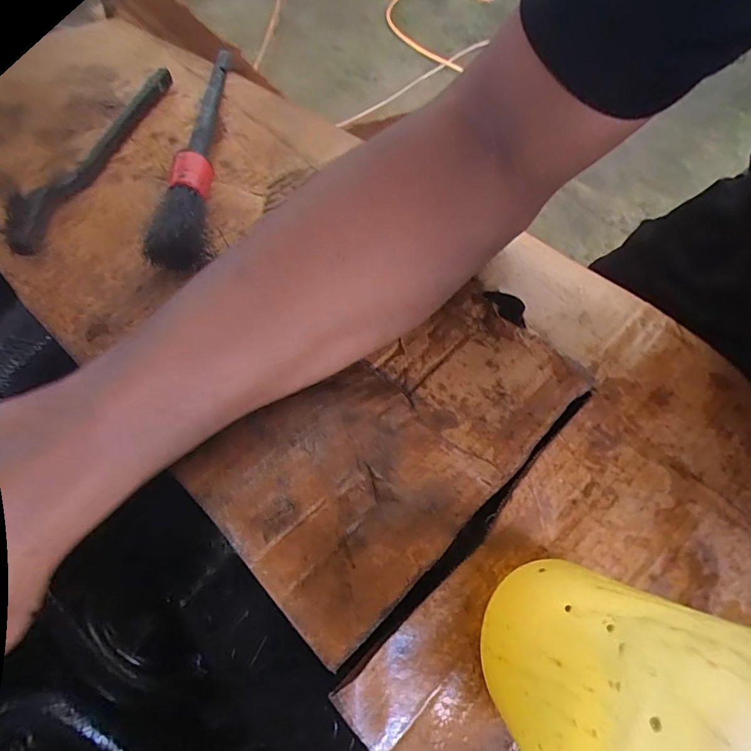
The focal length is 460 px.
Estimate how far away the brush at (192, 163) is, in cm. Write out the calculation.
Edge pixels: (220, 50), (192, 272)
Real size across the view ≈ 15.1 cm
Size in pixels = √((220 - 192)² + (272 - 50)²) = 224 px
Depth = focal length × real size / size in pixels = 460 × 15.1 / 224 = 31.0 cm
